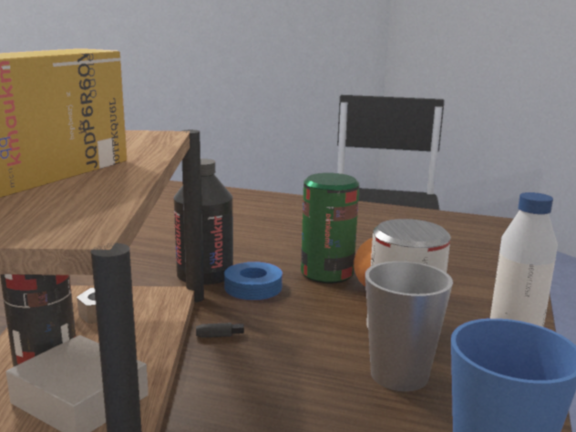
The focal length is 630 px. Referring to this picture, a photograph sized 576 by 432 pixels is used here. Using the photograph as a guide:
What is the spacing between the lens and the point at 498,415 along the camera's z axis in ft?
1.282

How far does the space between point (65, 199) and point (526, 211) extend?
0.410 meters

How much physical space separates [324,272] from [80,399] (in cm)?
36.1

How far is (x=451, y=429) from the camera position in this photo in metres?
0.491

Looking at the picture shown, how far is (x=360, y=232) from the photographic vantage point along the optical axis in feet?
3.054

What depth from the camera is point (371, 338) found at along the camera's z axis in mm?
544

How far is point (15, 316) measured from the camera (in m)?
0.505

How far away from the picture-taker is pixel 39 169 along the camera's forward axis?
436mm

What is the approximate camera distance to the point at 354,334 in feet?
2.087

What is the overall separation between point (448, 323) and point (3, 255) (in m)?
0.472

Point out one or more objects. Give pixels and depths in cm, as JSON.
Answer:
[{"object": "plug", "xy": [219, 330], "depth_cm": 61.8}, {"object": "bottle", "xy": [526, 262], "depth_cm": 59.2}, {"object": "can", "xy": [329, 227], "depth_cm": 72.7}]

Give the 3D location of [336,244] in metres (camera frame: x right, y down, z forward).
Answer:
(0.057, 0.034, 0.735)

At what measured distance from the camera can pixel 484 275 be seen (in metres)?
0.787

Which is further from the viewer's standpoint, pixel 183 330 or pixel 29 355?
pixel 183 330

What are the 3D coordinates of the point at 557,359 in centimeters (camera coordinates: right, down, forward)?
(18.5, 9.9, 43.0)

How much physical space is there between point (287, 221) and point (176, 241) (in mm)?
262
